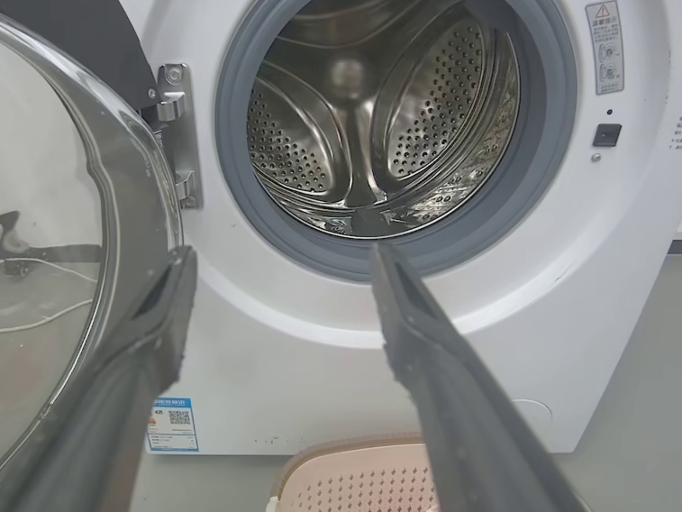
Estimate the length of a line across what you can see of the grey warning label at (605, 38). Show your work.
True span ≈ 8.0 cm
Edge pixels: (601, 2), (612, 92)
Span in the image = √((612 - 601)² + (92 - 2)²) = 91 px
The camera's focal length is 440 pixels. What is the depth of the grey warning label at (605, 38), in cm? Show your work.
Depth = focal length · true span / span in the image = 440 · 8.0 / 91 = 38.7 cm
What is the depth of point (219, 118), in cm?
42.4
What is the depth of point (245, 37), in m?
0.389
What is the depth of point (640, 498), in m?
0.587
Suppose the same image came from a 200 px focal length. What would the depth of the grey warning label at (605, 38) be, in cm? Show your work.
Depth = focal length · true span / span in the image = 200 · 8.0 / 91 = 17.6 cm
